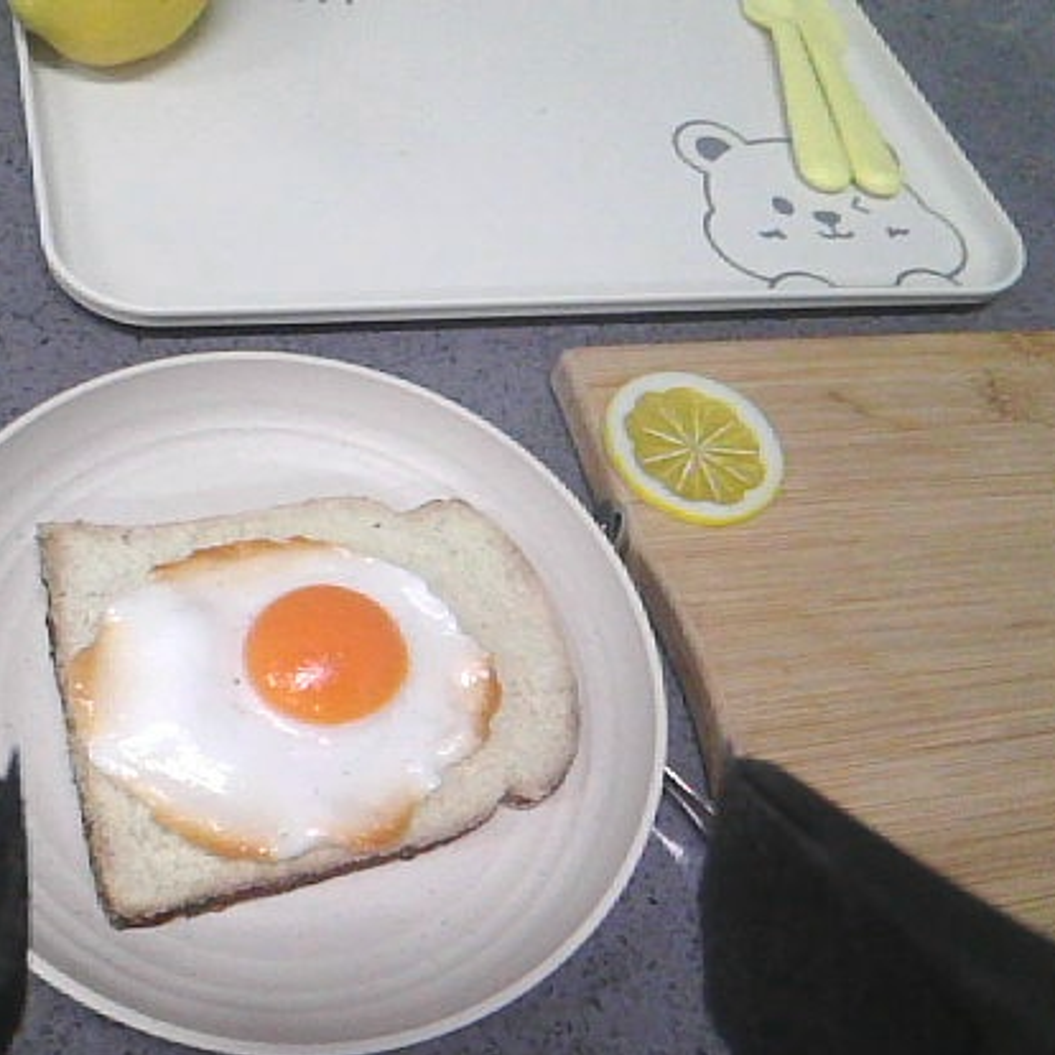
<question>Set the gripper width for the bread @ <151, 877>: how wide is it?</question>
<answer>around 13.3 cm</answer>
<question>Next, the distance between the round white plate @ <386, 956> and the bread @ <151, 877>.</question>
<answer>around 5.9 cm</answer>
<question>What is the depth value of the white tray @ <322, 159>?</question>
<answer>around 46.2 cm</answer>
